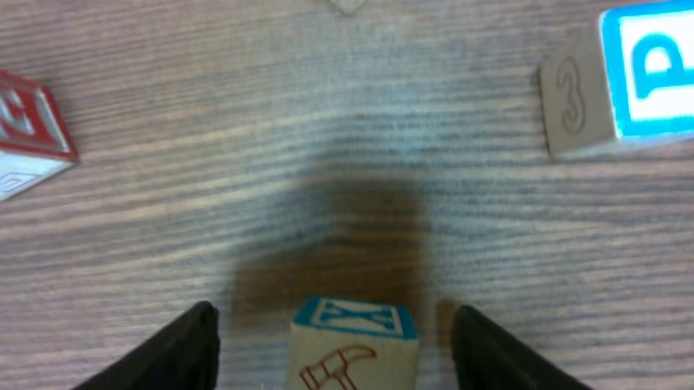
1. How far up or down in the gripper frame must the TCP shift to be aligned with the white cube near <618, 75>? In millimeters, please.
63 millimeters up
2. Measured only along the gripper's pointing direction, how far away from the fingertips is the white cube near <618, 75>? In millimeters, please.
10 millimeters
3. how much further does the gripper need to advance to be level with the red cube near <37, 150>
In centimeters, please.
3 centimeters
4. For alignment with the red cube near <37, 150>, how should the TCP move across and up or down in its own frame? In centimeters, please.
9 centimeters to the left, 4 centimeters up
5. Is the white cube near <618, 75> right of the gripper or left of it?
right
